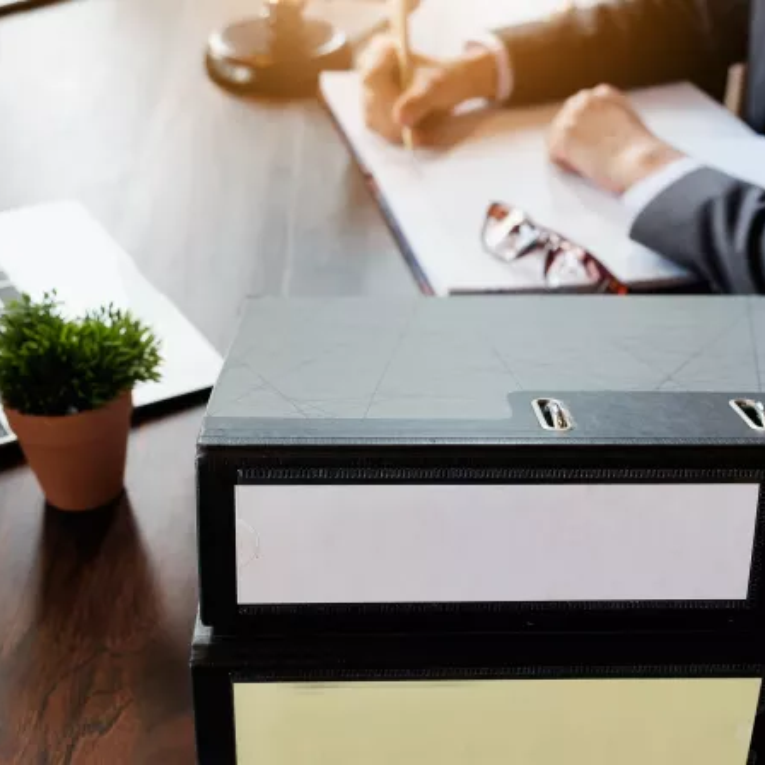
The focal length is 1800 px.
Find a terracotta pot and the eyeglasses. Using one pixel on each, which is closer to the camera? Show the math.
Terracotta pot: at (77, 453), depth ~ 121.2 cm
Eyeglasses: at (554, 250), depth ~ 143.4 cm
Depths: 121.2 < 143.4
Closer to the camera: terracotta pot
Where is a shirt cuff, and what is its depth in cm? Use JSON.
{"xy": [658, 183], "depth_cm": 151.1}
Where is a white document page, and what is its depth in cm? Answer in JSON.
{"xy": [542, 190], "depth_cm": 157.6}
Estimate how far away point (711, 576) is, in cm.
103.2
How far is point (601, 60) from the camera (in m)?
1.848
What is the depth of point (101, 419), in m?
1.203
